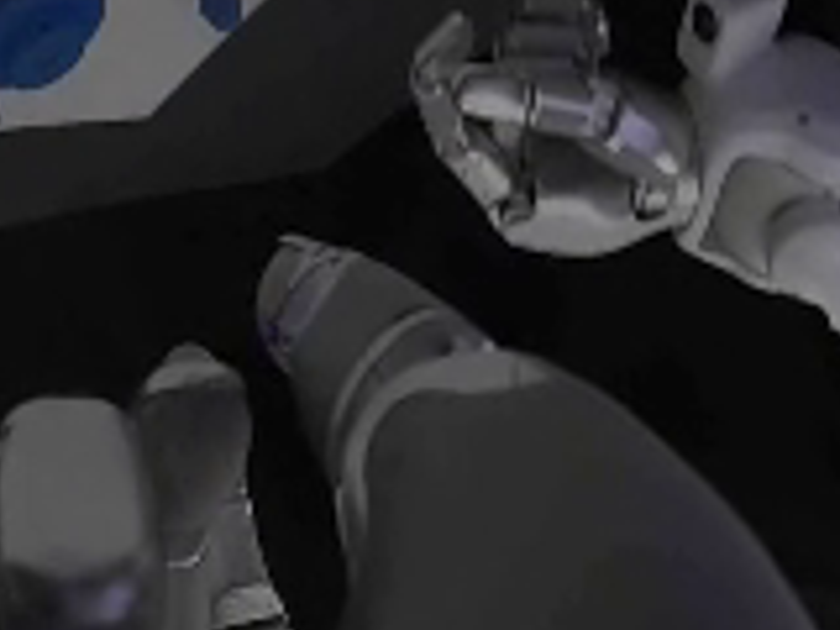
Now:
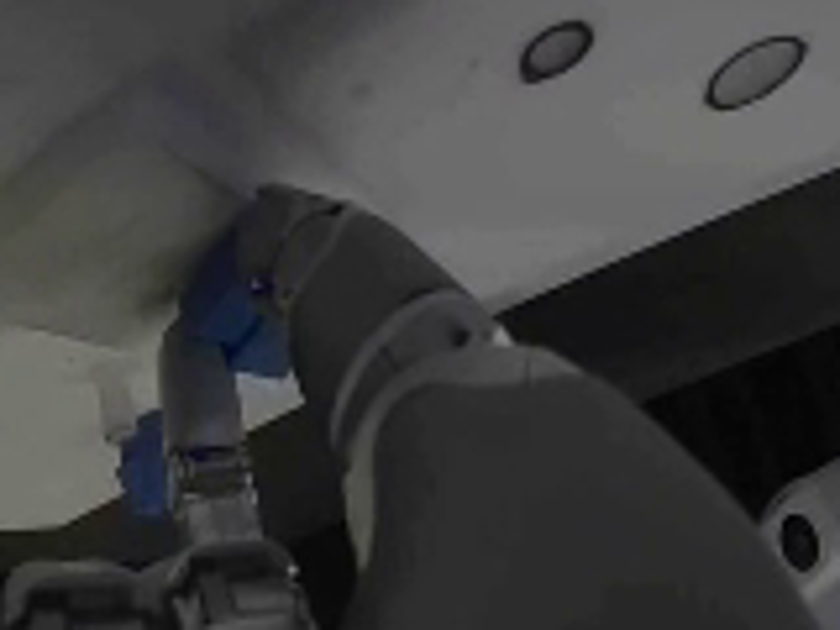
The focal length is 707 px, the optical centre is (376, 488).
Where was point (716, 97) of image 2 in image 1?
out of view
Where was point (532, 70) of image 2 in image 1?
out of view
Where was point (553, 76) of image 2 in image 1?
out of view
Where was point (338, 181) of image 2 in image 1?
out of view
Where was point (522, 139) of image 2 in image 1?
out of view
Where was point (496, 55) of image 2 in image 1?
out of view
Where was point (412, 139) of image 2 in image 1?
out of view
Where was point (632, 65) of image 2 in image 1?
out of view
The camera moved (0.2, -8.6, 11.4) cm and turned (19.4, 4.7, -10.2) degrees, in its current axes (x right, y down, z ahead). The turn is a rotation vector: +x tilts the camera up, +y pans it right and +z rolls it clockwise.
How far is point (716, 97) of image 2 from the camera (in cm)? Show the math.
Same point in image 1: out of view, so can't triangulate
Estimated depth ≈ 13.3 cm
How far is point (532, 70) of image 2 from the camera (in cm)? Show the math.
Same point in image 1: out of view, so can't triangulate
Estimated depth ≈ 11.3 cm
